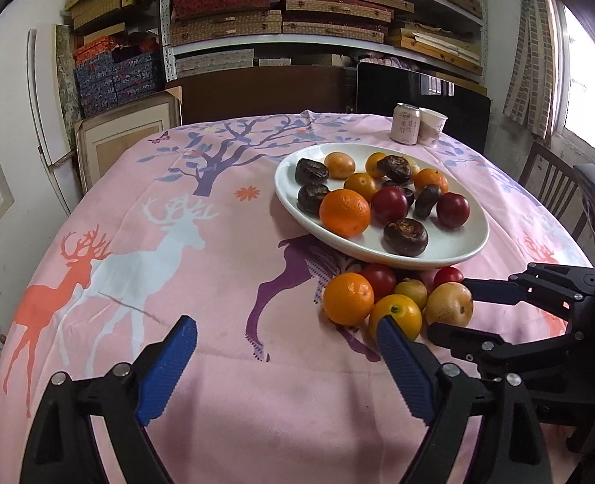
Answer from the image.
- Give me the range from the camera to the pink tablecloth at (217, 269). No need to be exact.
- 0.21 metres
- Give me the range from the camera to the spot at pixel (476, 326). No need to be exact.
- 0.16 metres
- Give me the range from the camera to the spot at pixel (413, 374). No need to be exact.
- 0.07 metres
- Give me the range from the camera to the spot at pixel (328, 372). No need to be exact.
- 0.14 metres
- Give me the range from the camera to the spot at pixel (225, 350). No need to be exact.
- 0.15 metres
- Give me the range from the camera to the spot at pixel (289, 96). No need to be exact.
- 1.08 metres
